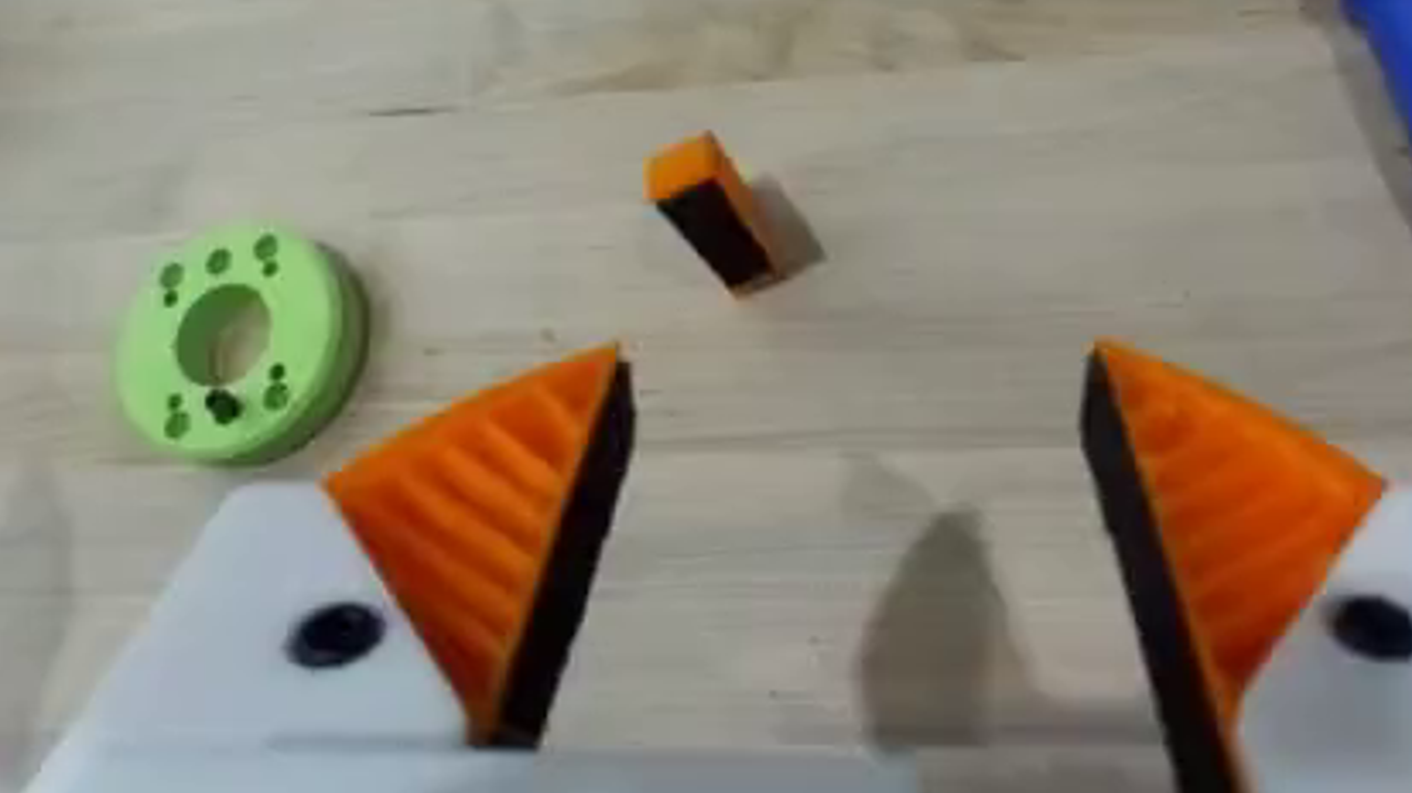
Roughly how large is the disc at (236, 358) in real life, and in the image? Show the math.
Physical size ≈ 8.7 cm
Edges: (198, 463), (285, 230)
Size in the image = √((285 − 198)² + (463 − 230)²) = 249 px
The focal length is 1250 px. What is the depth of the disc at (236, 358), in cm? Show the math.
Depth = focal length × physical size / size in the image = 1250 × 8.7 / 249 = 43.7 cm
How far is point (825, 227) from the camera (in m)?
0.430
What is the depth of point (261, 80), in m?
0.500
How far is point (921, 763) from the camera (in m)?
0.371
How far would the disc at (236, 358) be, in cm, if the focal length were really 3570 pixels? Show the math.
Depth = focal length × physical size / size in the image = 3570 × 8.7 / 249 = 124.7 cm
